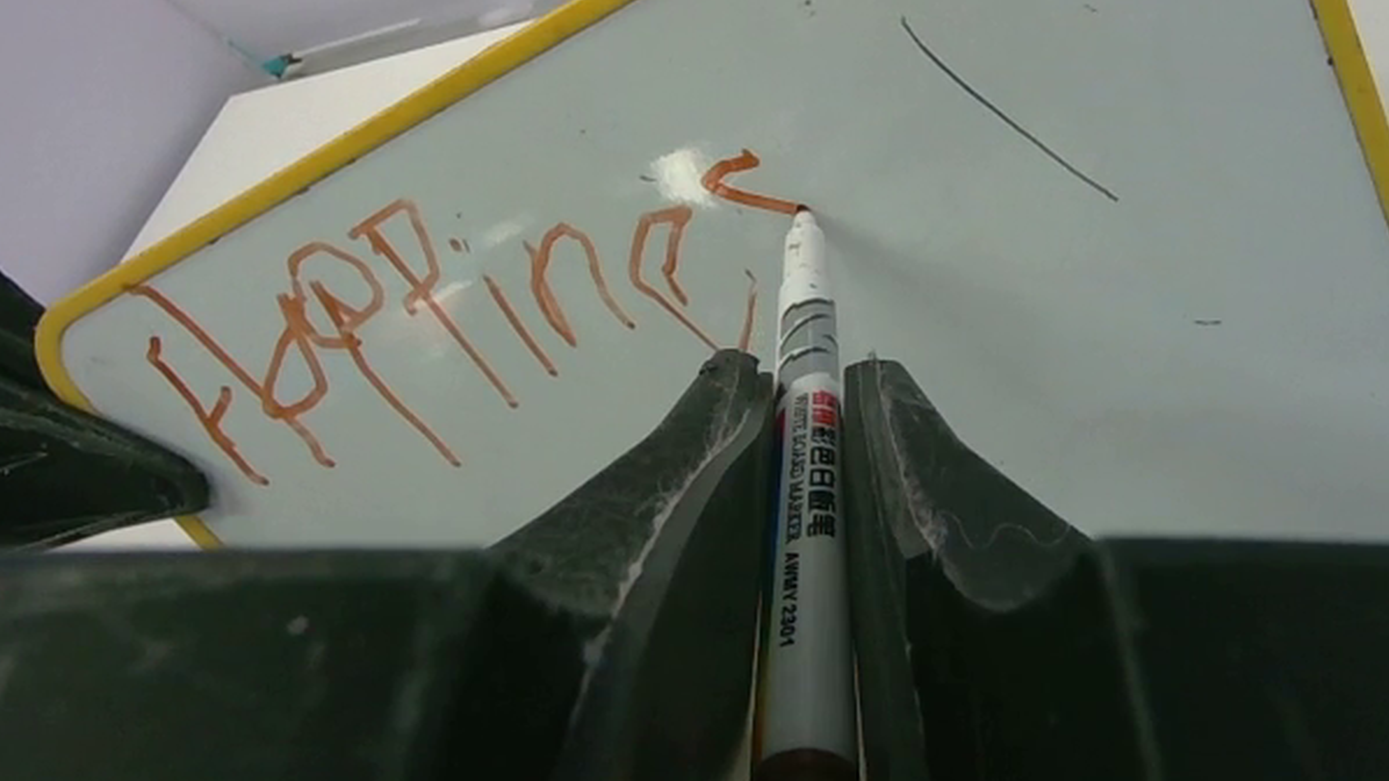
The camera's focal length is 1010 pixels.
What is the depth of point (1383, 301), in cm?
20.4
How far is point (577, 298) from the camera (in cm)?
22.3
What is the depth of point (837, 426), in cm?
12.8
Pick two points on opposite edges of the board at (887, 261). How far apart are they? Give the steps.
Real size ≈ 28.1 cm
Endpoints: (217, 489), (1375, 97)
Size in the image = sqrt((1375 - 217)^2 + (489 - 97)^2) = 1223 px
